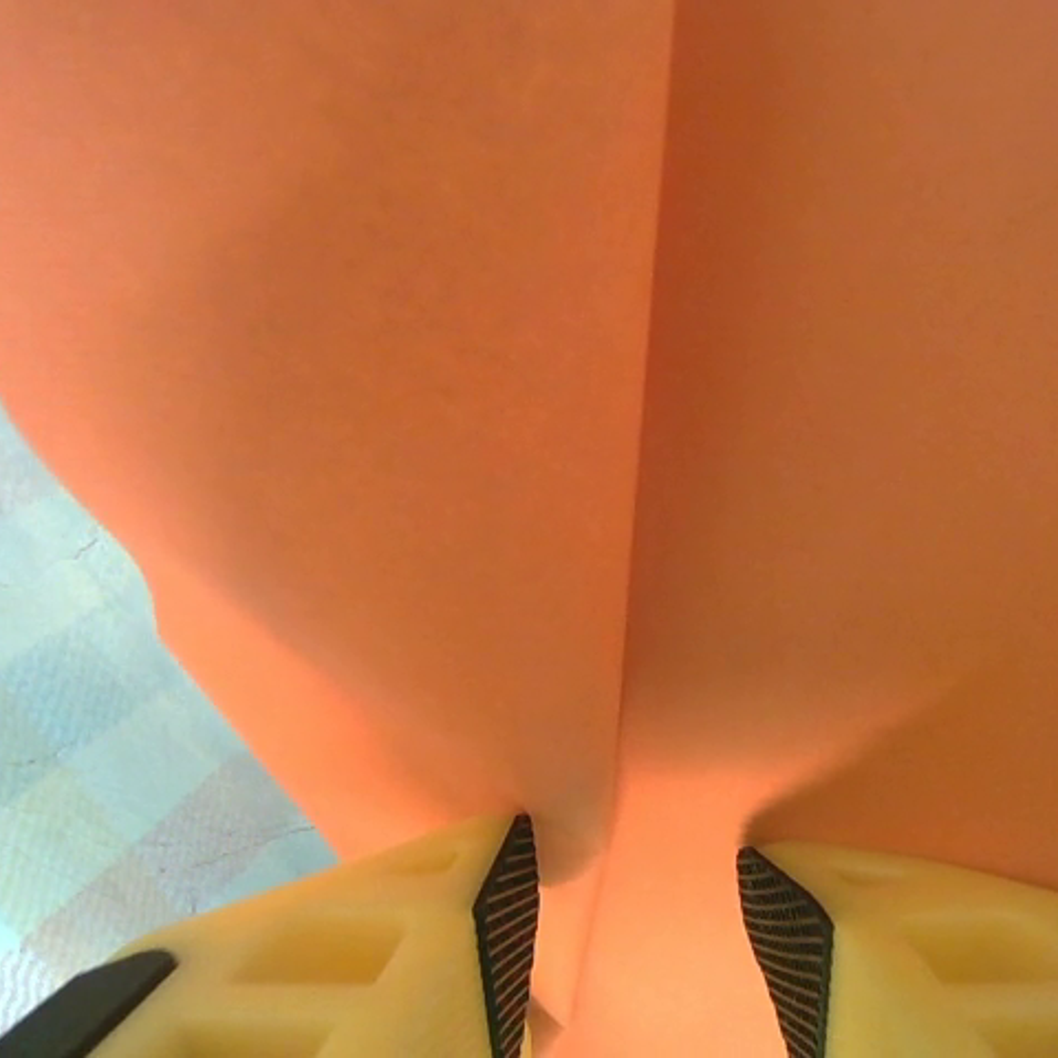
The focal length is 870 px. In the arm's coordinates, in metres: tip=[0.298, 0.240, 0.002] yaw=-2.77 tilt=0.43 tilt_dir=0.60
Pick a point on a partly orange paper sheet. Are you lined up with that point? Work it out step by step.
Partly orange paper sheet: at (686, 428)
Going straight down, the gripper lands at: (658, 858)
Offset right in the picture ≈ 0.002 m
Offset up in the picture ≈ 0.050 m
Picture right, in the arm's axes = (cos(yaw), sin(yaw)) = (cos(-2.77), sin(-2.77)) = (-0.932, -0.363)
Picture up, in the arm's axes = (-sin(yaw), cos(yaw)) = (0.363, -0.932)
Move = offset right · picture right + offset up · picture up = 0.002 · (-0.932, -0.363) + 0.050 · (0.363, -0.932) = (0.016, -0.047) m
Target = tip + move = (0.298, 0.240) + (0.016, -0.047) = (0.314, 0.193) m
Distance to move = √(0.016² + (-0.047)²) = 0.050 m
Lined up (within 0.02 m)? 0.050 ≥ 0.02, so no
